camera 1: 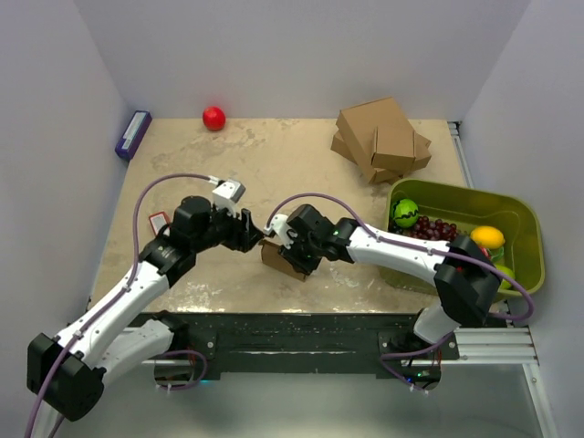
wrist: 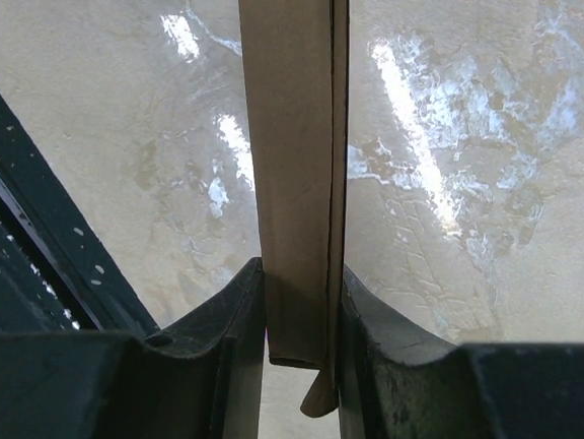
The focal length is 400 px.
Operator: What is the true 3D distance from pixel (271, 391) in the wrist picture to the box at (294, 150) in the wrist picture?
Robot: Approximately 183mm
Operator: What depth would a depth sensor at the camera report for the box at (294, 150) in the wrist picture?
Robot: Approximately 111mm
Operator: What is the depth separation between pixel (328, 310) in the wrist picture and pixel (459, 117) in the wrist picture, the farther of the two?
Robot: Approximately 60mm
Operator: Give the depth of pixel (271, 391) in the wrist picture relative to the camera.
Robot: Approximately 245mm
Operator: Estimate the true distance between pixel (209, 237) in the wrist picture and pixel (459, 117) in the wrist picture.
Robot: Approximately 139mm
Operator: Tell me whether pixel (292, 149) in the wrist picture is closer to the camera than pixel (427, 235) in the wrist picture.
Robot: Yep
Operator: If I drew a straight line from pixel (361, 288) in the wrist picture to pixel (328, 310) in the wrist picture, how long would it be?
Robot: Approximately 20mm
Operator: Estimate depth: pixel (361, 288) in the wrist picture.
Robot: Approximately 109mm
